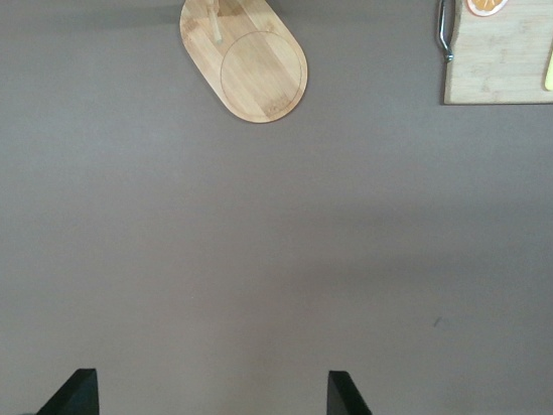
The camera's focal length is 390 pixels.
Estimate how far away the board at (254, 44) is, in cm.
55.4
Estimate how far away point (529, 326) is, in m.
0.66
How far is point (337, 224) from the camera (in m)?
0.63
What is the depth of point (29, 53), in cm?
58.1
